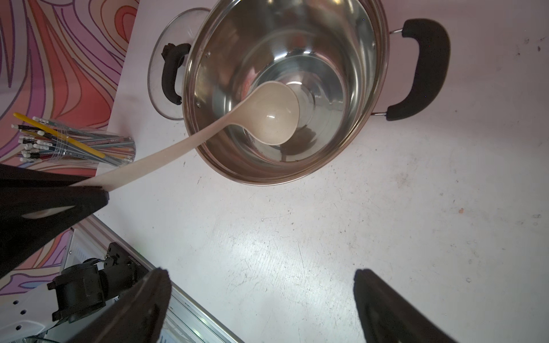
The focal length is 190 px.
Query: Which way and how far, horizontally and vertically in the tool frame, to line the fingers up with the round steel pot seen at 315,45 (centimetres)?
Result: right 7.7 cm; up 11.8 cm
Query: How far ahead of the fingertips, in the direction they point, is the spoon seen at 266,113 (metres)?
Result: approx. 0.214 m
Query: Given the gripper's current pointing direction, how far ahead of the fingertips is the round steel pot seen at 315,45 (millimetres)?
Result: approx. 293 mm
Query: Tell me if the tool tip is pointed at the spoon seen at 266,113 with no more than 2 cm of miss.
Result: no
